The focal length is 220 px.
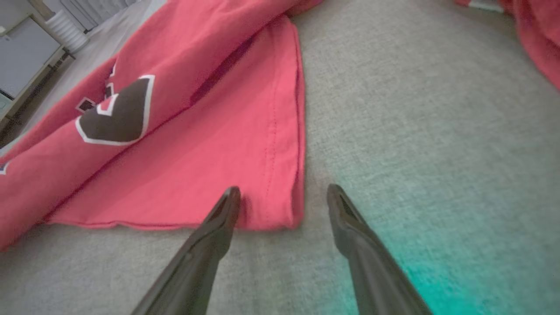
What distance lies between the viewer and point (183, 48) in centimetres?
12.5

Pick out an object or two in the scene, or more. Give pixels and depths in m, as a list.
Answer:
- jersey (174, 153): 0.134 m

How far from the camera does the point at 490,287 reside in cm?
6.8

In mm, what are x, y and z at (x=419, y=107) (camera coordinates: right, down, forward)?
(68, -33, 103)

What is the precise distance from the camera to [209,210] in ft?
0.35

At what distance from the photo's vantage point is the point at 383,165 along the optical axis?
0.10 meters

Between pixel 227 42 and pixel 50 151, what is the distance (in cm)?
12.0

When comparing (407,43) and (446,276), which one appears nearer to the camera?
(446,276)

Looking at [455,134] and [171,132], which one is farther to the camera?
[171,132]

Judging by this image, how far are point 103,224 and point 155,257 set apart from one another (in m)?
0.05

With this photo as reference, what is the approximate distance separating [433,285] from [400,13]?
0.548ft

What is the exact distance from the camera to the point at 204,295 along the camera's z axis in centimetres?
6.6

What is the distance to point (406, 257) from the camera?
0.08 m

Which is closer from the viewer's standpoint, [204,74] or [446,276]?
[446,276]

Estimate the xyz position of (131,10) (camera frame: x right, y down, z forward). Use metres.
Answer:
(-1.784, -1.973, 2.483)

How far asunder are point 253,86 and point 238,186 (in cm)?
7.1

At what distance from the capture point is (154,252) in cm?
11.1

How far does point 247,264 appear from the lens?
95mm
